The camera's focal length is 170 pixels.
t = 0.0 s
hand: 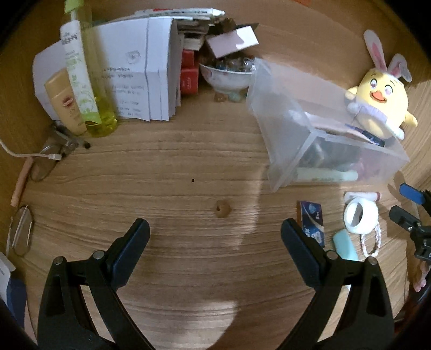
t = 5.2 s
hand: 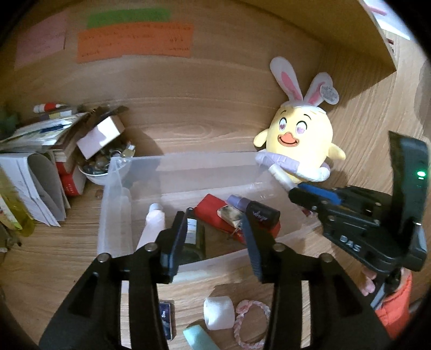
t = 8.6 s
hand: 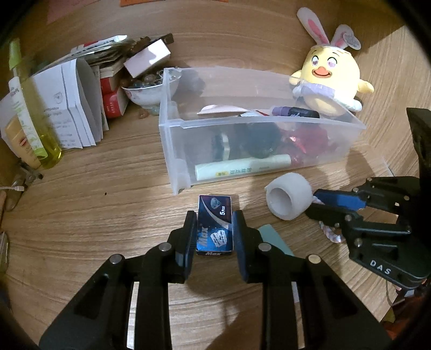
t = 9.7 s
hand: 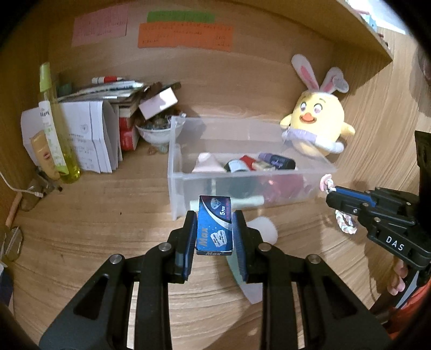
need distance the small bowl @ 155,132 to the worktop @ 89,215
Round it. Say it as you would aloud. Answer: nineteen centimetres
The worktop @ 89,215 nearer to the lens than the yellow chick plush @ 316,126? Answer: yes
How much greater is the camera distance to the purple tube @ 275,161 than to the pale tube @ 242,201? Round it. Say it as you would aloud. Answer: five centimetres
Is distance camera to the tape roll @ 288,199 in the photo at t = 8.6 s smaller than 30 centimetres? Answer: yes
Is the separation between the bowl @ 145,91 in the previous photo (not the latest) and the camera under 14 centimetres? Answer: no
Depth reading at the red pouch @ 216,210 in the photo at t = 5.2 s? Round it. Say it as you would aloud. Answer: twenty-five centimetres
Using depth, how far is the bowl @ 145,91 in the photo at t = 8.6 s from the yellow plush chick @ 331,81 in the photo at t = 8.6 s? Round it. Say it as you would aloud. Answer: thirty-five centimetres
